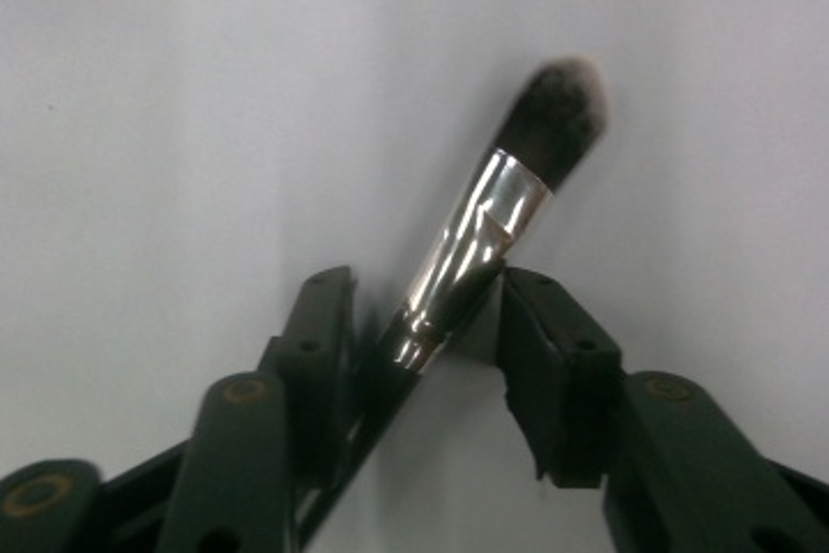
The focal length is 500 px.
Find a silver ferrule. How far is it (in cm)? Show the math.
Position in the image: (507, 192)
Endpoints: (396, 364), (523, 167)
Size in the image = sqrt((523 - 396)**2 + (364 - 167)**2) = 234 px
True size ~ 4.6 cm
Depth = focal length * true size / size in the image = 500 * 4.6 / 234 = 9.8 cm
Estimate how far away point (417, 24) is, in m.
0.10
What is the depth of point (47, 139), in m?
0.10
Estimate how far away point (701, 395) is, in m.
0.07
